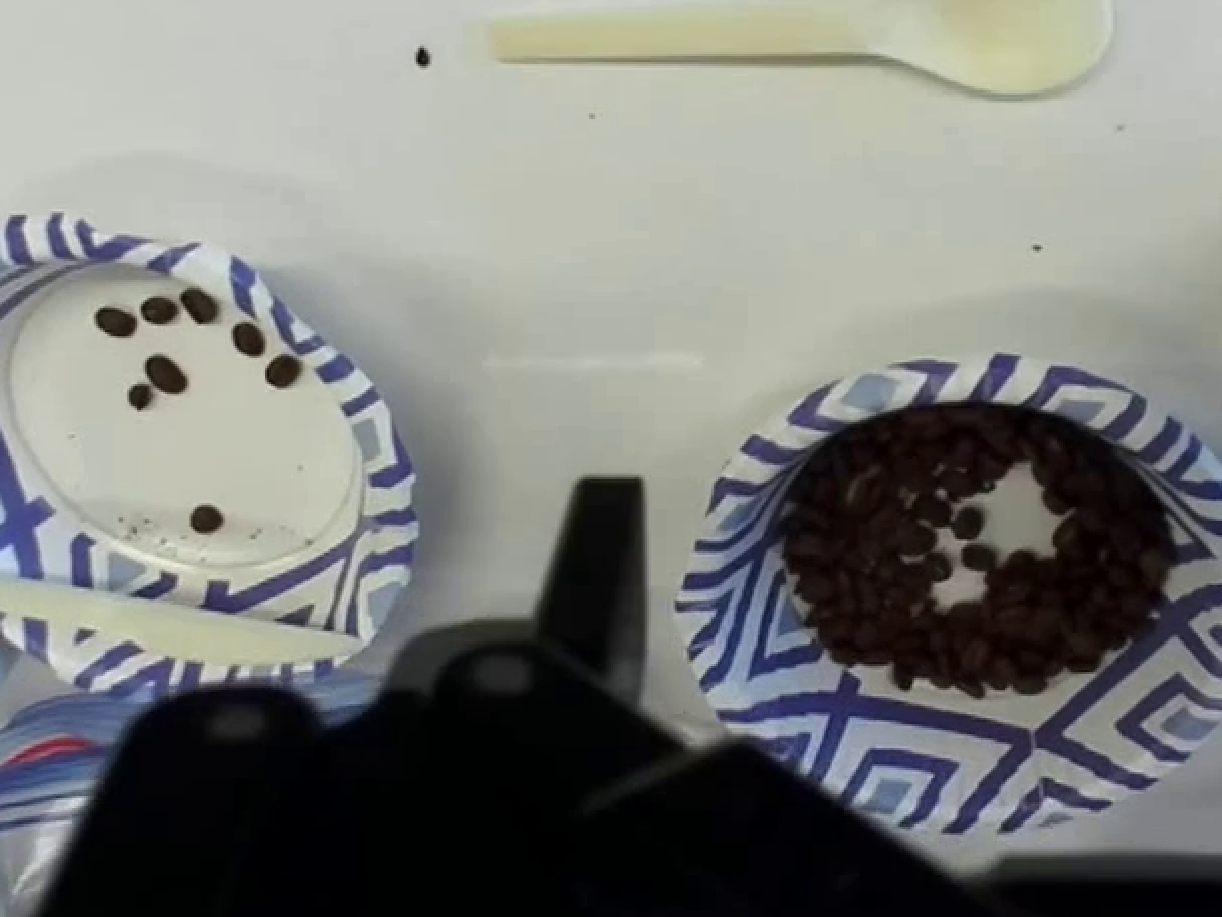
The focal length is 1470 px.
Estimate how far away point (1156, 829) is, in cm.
45.4
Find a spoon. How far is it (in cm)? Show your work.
Location: (993, 21)
Endpoints: (505, 18), (1112, 18)
Apparent size = 1112 − 505 = 607 px
Physical size ≈ 14.5 cm
Distance from the camera = focal length × physical size / apparent size = 1470 × 14.5 / 607 = 35.1 cm
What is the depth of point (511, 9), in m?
0.357
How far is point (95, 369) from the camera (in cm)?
41.2
